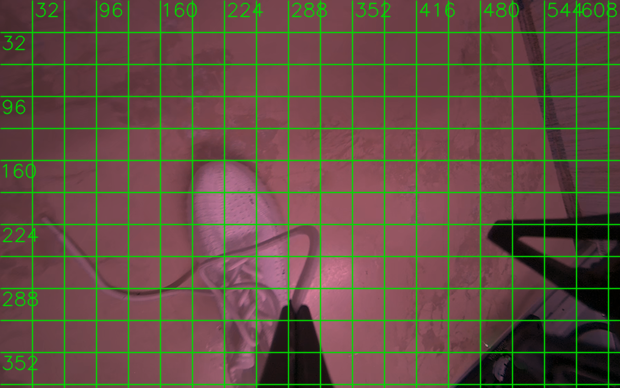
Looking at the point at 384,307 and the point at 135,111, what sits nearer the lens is the point at 135,111.
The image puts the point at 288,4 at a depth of 0.262 meters.
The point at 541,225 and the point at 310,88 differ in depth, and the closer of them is the point at 541,225.
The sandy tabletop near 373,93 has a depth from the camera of 0.308 meters.
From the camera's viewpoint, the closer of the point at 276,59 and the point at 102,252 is the point at 102,252.
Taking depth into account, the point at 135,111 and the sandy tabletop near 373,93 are 0.274 meters apart.
